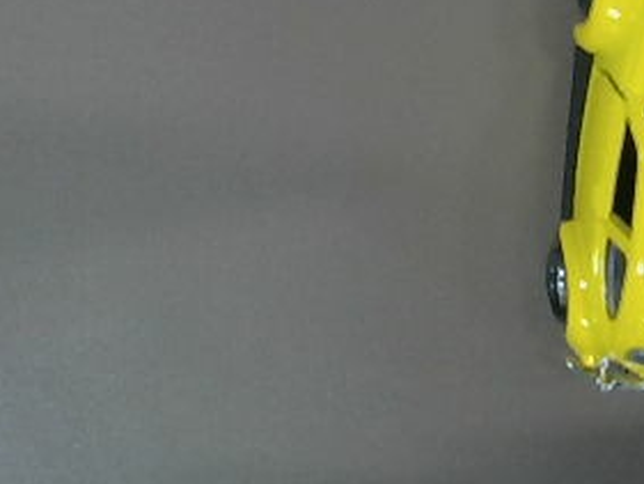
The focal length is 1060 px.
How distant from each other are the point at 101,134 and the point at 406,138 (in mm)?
63

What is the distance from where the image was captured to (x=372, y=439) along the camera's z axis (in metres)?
0.26

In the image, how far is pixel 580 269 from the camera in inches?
8.37

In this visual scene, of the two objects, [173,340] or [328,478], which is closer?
[173,340]

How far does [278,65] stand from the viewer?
212 millimetres

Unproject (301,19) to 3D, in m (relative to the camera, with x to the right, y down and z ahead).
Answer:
(-0.004, -0.044, 0.207)

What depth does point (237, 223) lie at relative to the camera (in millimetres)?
231

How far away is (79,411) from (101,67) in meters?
0.09

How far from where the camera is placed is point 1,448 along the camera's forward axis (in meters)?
0.27

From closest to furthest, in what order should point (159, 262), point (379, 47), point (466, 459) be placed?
1. point (379, 47)
2. point (159, 262)
3. point (466, 459)

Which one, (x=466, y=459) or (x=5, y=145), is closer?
(x=5, y=145)

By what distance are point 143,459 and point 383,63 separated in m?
0.12

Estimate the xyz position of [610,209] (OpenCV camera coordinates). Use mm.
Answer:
(55, -6, 201)

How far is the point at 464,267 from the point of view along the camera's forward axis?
9.31 inches

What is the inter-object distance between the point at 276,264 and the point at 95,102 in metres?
0.05

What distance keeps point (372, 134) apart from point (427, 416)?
0.253 ft

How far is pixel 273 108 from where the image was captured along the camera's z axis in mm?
217

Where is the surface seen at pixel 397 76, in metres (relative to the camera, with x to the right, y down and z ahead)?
(0.015, -0.033, 0.213)

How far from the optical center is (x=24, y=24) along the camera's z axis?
20.7cm

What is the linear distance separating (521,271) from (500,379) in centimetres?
3.1

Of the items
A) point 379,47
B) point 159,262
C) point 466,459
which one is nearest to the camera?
point 379,47

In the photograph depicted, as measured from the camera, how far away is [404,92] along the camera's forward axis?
8.45 inches
